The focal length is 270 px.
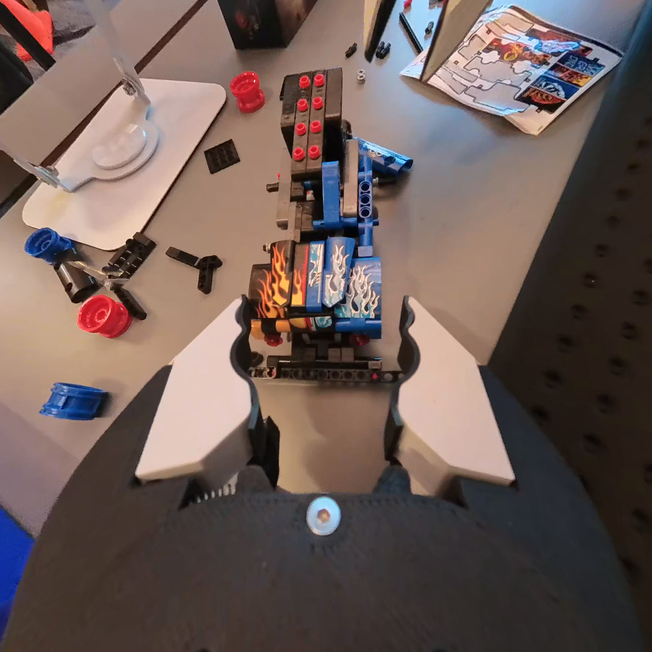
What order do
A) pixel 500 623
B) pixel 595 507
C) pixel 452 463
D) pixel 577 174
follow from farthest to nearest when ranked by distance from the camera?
pixel 577 174 > pixel 595 507 > pixel 452 463 > pixel 500 623

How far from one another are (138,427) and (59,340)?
0.812 ft

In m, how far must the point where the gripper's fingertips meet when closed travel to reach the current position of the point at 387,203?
0.121

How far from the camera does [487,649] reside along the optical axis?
0.036 metres

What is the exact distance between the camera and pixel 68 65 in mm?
397

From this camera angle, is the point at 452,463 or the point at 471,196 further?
the point at 471,196

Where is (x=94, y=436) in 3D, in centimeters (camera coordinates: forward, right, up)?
(20.1, -17.0, -8.1)

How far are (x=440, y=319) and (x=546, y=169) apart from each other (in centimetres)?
14.5

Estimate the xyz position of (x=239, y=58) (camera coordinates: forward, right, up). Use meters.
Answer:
(0.326, -0.103, 0.319)

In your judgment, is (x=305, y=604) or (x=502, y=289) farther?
(x=502, y=289)

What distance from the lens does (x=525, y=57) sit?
0.783ft

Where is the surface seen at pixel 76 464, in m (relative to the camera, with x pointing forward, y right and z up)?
(0.196, -0.179, -0.099)

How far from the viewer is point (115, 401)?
207 millimetres

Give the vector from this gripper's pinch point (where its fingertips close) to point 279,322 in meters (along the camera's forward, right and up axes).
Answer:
(-0.007, -0.024, -0.014)

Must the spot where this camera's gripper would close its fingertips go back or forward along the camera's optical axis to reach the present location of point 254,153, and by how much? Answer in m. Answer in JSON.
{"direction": "forward", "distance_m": 0.117}

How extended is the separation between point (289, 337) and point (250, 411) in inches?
4.20

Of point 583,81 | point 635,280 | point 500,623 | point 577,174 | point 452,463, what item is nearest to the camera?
point 500,623

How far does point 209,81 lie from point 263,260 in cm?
26.8

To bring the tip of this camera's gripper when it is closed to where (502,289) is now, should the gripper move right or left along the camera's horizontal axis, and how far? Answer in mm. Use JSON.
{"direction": "right", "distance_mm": 118}

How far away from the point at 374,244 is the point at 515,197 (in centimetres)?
10.8

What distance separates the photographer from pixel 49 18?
2.057 meters

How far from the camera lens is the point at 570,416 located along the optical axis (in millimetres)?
137

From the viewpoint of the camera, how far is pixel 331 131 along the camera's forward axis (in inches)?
5.75

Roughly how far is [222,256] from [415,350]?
19.6 centimetres

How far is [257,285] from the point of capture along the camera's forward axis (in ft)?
0.482

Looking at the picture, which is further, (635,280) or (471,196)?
(471,196)

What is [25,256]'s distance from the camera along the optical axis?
0.278m
